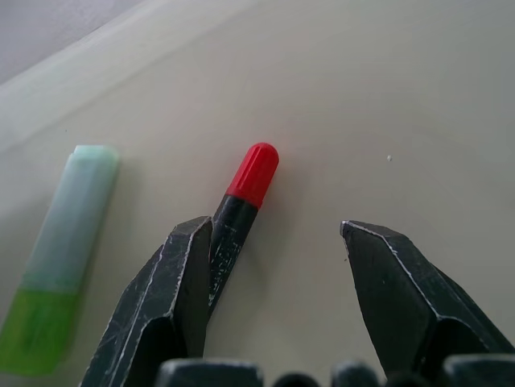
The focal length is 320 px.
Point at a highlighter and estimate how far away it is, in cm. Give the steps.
Pixel: (59, 254)
Edges: (32, 251), (85, 272)
Span in pixels = sqrt((85 - 32)**2 + (272 - 251)**2) = 57 px
Physical span ~ 2.4 cm
Depth = focal length * physical span / span in pixels = 320 * 2.4 / 57 = 13.5 cm
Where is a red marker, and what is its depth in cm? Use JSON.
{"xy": [239, 218], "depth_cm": 13.2}
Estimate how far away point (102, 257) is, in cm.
13.7
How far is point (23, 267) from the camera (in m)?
0.134
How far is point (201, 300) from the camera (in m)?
0.076
